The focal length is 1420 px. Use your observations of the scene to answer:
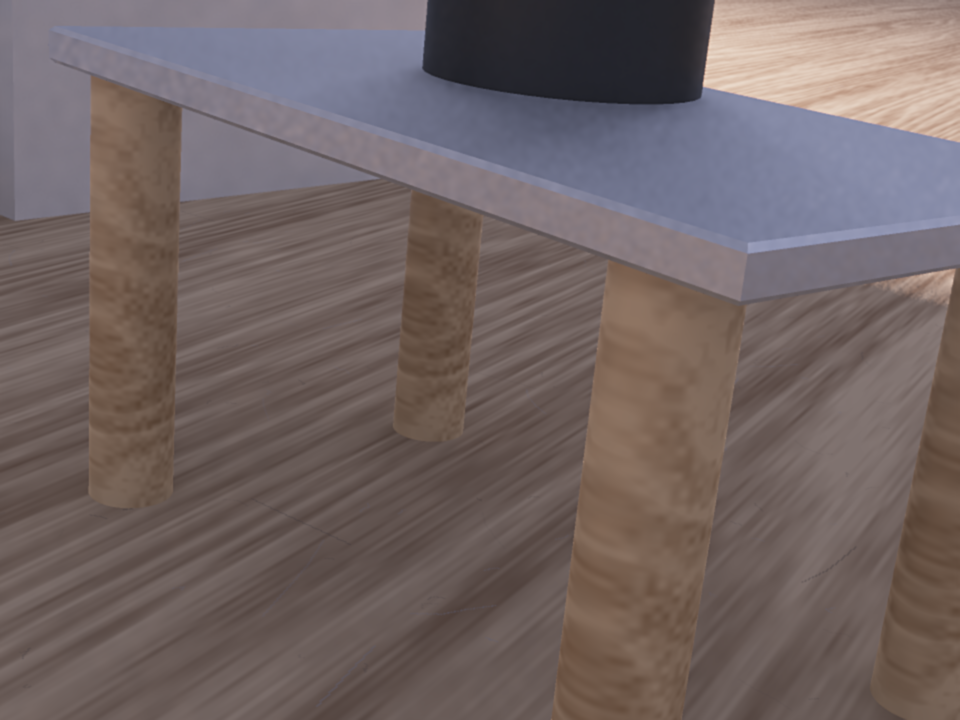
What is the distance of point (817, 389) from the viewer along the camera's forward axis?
46.1cm

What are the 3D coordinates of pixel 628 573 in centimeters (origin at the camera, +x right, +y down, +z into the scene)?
(2.1, 3.0, 19.9)

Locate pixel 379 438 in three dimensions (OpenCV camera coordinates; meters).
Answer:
(-0.027, 0.021, 0.386)

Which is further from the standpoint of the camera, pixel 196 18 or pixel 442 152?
pixel 196 18

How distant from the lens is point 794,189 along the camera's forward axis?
0.683ft

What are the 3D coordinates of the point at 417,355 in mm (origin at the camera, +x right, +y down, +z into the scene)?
(-17, -1, 381)

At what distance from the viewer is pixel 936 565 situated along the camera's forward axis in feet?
0.867

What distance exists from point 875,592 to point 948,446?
77mm

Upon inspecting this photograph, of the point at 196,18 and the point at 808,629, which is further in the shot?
the point at 196,18

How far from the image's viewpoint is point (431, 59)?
292mm

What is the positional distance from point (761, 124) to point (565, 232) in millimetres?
89

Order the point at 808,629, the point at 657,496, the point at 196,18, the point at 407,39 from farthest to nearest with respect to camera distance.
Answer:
the point at 196,18 > the point at 407,39 > the point at 808,629 > the point at 657,496

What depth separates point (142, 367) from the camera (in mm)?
321

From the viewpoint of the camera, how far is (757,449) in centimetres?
40.5

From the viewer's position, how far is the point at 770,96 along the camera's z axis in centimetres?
118.6

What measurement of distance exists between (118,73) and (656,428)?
6.11 inches

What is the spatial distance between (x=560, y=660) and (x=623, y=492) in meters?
0.033

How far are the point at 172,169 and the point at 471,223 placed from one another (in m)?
0.089

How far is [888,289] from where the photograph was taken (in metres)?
0.596

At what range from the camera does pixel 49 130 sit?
0.572 meters

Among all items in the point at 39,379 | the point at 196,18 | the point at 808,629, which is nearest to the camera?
the point at 808,629

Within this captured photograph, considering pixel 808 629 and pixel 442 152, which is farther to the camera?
pixel 808 629

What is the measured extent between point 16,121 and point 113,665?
349 mm
